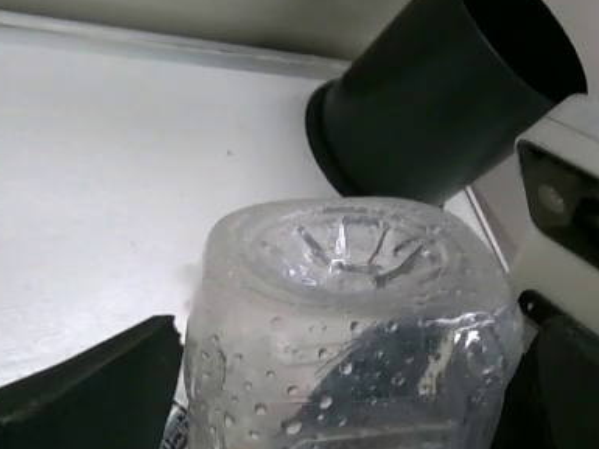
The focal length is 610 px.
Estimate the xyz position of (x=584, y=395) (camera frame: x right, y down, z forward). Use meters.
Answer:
(0.053, 0.032, 0.106)

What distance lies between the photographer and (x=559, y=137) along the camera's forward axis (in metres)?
0.161

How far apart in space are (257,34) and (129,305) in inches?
17.10

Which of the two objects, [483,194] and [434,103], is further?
[483,194]

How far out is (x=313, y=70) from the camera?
0.831 m

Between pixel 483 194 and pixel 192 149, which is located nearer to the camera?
pixel 192 149

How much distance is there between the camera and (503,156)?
66.9 cm

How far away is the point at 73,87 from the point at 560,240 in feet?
1.748

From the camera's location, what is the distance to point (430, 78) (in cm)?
61.9

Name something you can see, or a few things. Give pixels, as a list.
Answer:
- wet bottle (346,378)

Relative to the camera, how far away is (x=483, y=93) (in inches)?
23.36

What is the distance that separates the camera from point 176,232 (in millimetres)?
590

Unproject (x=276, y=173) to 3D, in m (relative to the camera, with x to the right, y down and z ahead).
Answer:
(-0.024, -0.057, 0.698)

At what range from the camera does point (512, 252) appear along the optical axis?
901mm

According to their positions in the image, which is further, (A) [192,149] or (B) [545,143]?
(A) [192,149]

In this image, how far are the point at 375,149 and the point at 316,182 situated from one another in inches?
3.18

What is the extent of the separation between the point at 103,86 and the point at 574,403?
59.4 centimetres

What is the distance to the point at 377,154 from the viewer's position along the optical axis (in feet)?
2.290
